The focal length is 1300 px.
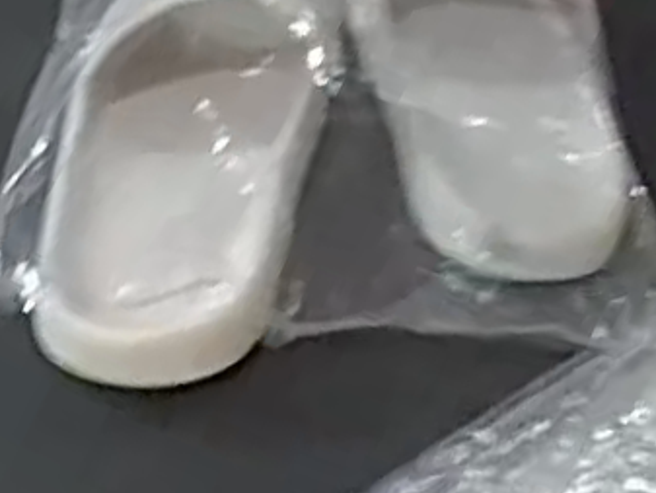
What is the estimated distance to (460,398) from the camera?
466 millimetres

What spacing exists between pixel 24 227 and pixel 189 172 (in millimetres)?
77

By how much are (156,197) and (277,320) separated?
0.080 metres

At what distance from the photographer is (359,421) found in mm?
462

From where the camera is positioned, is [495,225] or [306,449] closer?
[306,449]

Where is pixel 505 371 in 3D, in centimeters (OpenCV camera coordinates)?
(6.3, 4.4, 47.1)

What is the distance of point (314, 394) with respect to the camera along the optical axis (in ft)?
1.534

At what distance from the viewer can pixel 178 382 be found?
1.532 feet

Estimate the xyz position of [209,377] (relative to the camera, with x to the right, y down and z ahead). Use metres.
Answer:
(-0.043, 0.047, 0.467)

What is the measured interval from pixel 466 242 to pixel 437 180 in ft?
0.091

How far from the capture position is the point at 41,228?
493mm

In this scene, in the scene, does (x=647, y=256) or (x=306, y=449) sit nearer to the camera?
(x=306, y=449)

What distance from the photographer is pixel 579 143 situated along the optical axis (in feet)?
1.727

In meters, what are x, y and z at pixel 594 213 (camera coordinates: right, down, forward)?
(0.104, -0.013, 0.520)

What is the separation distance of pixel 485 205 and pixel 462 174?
0.016 metres

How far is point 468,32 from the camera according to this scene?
2.131ft

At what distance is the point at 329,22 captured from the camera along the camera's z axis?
565 millimetres

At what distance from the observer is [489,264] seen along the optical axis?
1.743 feet

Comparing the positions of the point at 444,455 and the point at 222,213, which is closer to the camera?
the point at 444,455

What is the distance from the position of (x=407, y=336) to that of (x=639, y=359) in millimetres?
83

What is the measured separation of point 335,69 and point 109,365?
0.535 ft

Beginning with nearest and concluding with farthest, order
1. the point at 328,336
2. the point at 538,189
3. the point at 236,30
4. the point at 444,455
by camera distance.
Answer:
1. the point at 444,455
2. the point at 328,336
3. the point at 538,189
4. the point at 236,30

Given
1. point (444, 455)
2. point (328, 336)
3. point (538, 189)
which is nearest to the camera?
point (444, 455)
